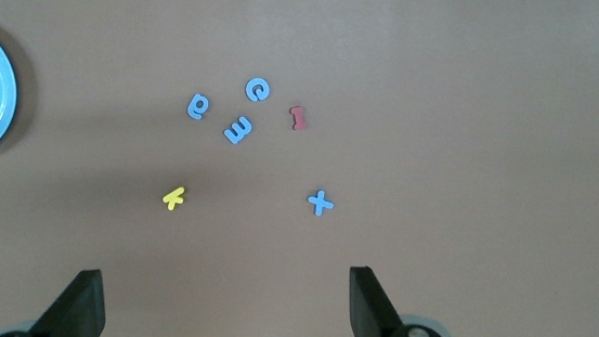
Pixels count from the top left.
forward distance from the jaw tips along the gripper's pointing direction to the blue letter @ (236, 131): 42.3 cm
